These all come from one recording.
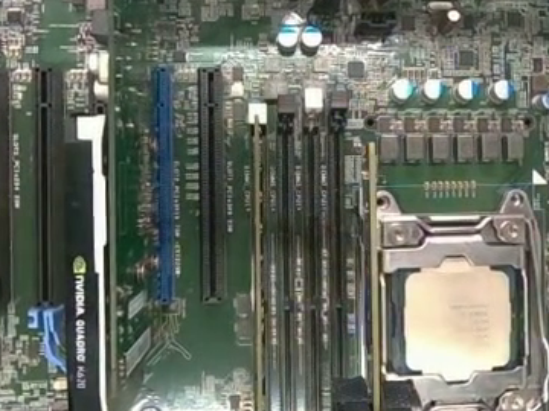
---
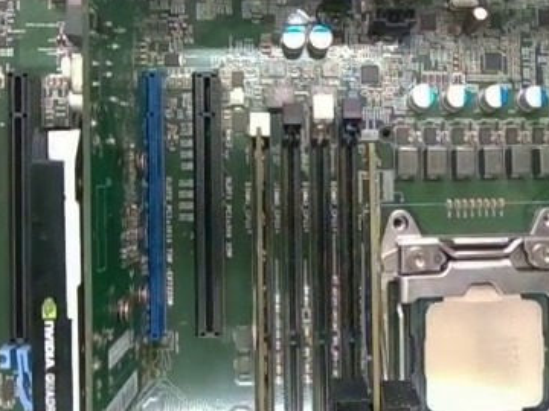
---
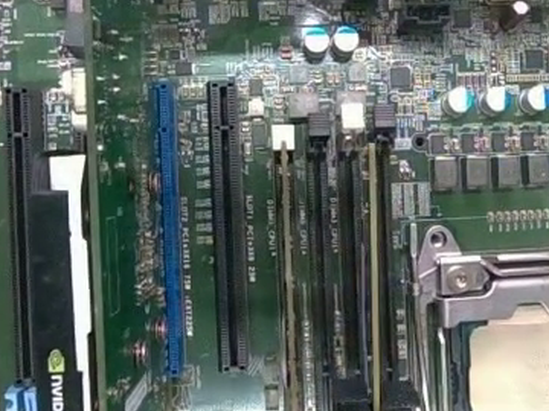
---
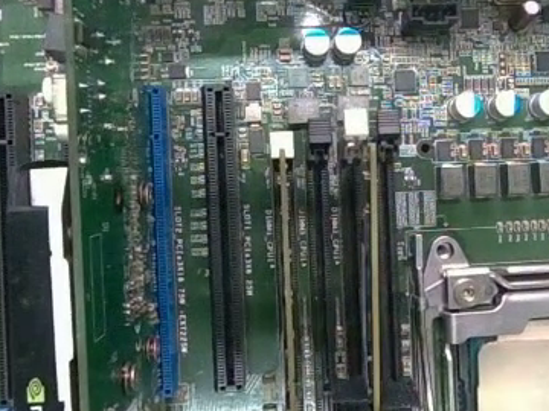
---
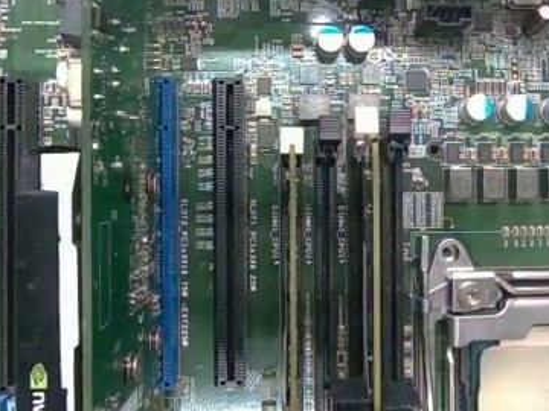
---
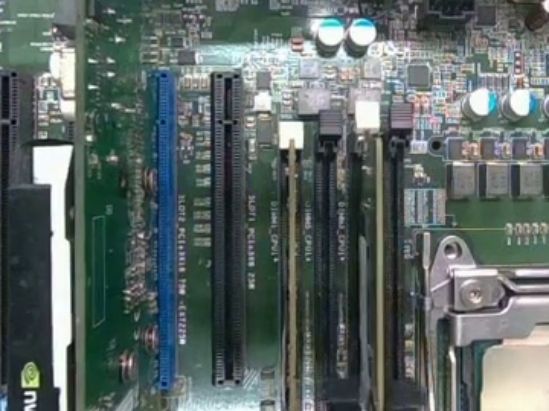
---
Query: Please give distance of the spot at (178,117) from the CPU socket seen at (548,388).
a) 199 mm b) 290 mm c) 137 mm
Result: c
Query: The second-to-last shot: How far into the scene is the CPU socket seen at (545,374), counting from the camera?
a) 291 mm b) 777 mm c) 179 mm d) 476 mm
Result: c
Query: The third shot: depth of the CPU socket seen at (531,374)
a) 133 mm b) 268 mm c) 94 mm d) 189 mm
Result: d
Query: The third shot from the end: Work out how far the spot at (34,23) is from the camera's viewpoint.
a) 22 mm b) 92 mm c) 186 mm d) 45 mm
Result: c
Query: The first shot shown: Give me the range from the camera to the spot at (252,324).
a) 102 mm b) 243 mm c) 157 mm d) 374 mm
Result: b
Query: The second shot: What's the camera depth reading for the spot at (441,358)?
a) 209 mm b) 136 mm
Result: a
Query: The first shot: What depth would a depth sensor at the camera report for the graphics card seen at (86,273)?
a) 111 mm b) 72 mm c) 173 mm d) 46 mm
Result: c
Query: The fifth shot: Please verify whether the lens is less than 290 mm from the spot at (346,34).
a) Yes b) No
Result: a
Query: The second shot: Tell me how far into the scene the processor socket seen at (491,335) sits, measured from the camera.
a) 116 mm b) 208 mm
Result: b
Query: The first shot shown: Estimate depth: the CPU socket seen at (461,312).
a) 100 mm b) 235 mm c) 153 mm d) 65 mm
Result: b
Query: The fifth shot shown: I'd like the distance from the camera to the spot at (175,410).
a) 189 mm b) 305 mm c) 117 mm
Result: a
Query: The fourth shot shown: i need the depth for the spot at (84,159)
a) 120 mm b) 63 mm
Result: a
